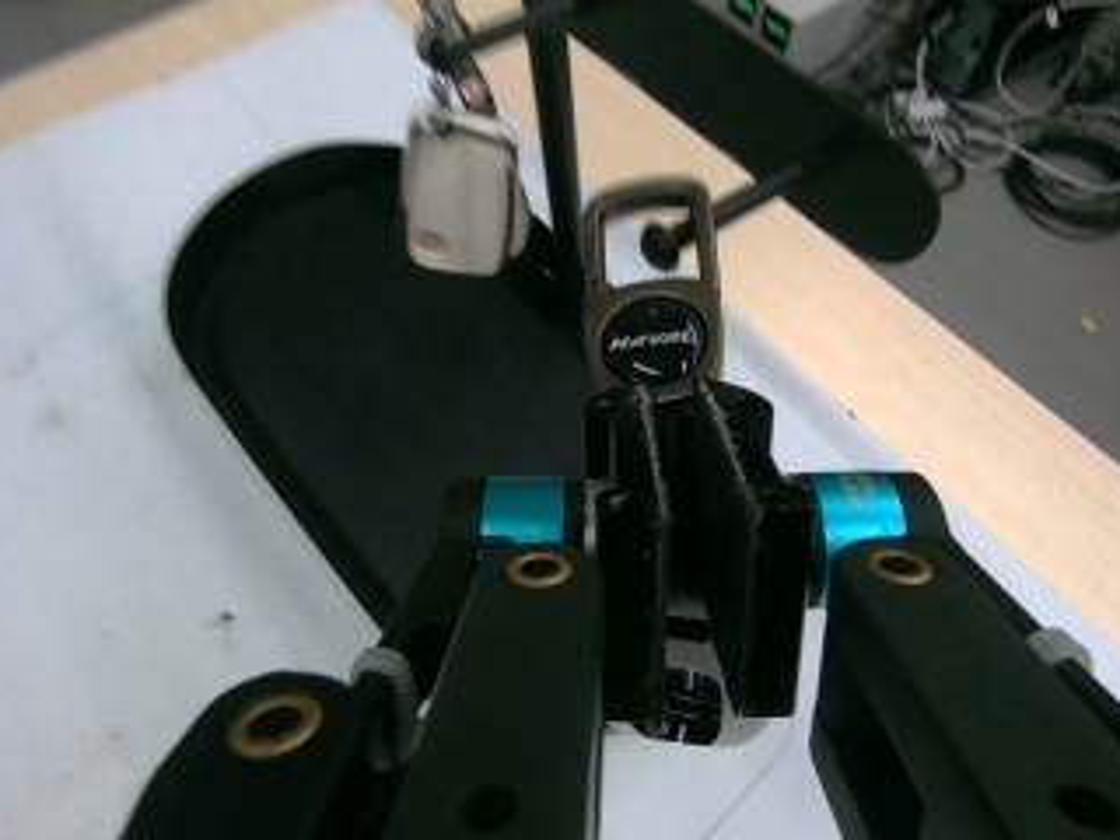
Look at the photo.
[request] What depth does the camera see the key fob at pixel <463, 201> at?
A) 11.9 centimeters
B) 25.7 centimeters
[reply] B) 25.7 centimeters
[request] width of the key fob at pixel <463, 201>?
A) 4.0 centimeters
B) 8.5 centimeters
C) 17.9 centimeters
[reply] A) 4.0 centimeters
